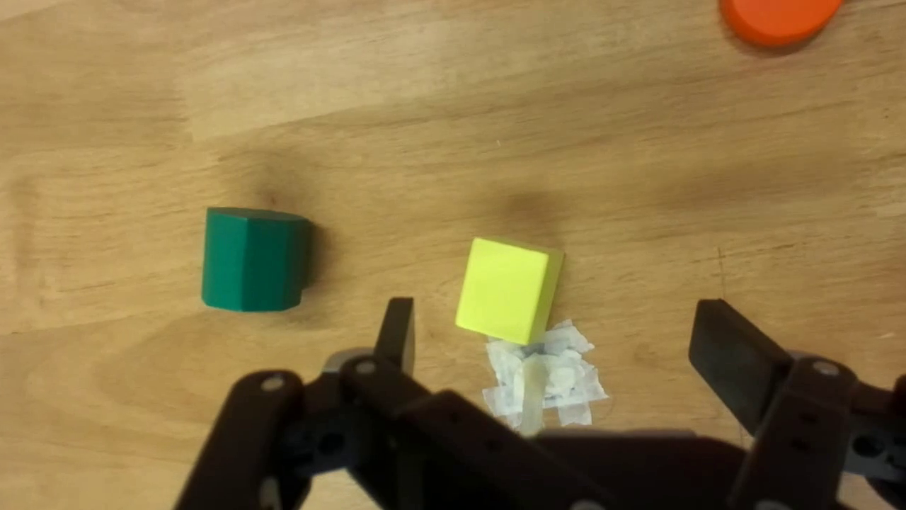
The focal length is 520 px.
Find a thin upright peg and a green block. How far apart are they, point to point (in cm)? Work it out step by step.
Thin upright peg: pixel (532, 397), depth ≈ 21.1 cm
Green block: pixel (253, 260), depth ≈ 19.9 cm
Offset in the image plane ≈ 12.2 cm
Depth offset = 21.1 - 19.9 = 1.2 cm
Total distance = sqrt(offset in the image plane^2 + depth offset^2) = sqrt(12.2^2 + 1.2^2) = 12.3 cm
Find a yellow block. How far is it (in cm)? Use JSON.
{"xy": [502, 290], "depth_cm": 18.5}
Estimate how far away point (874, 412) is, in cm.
11.0
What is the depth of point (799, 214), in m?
0.190
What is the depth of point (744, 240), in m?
0.195
